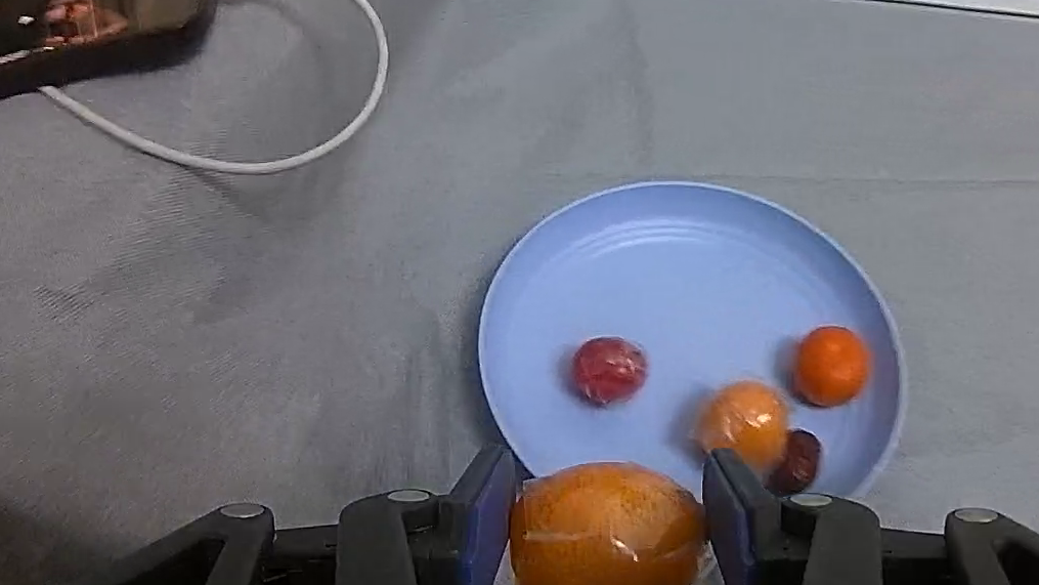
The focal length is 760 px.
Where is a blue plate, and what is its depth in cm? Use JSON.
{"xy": [712, 277], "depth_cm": 39.0}
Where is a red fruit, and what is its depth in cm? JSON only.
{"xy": [610, 370], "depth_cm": 33.3}
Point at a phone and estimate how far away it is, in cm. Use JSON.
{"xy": [137, 8], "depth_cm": 23.5}
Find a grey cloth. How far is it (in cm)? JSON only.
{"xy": [75, 346], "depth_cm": 18.2}
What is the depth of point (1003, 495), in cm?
33.2
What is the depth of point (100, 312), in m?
0.19
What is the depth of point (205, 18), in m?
0.24
